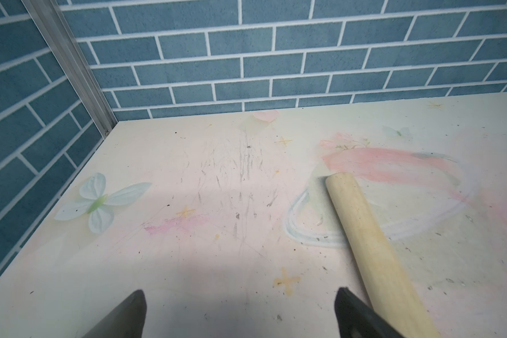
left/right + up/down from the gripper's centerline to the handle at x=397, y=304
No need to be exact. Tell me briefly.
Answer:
Approximately 12 cm to the right and 5 cm down.
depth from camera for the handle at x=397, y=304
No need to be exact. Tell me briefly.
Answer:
That's 14 cm.
